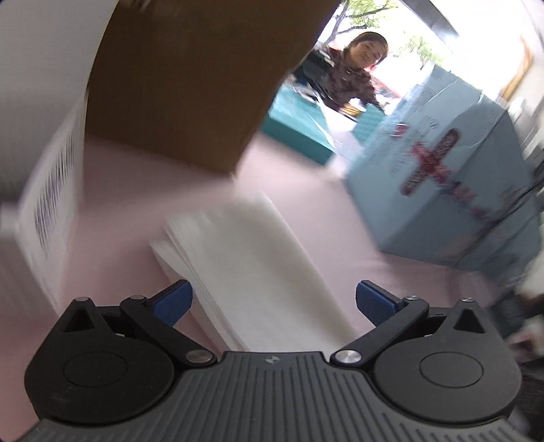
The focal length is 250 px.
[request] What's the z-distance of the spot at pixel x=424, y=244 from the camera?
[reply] 371 mm
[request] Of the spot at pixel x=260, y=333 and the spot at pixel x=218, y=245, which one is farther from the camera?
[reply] the spot at pixel x=218, y=245
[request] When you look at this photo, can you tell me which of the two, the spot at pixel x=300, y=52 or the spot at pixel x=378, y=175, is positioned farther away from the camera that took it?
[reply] the spot at pixel x=378, y=175
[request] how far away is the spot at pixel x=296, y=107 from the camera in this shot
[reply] 499 mm
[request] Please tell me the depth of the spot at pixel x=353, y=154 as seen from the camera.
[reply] 595 mm
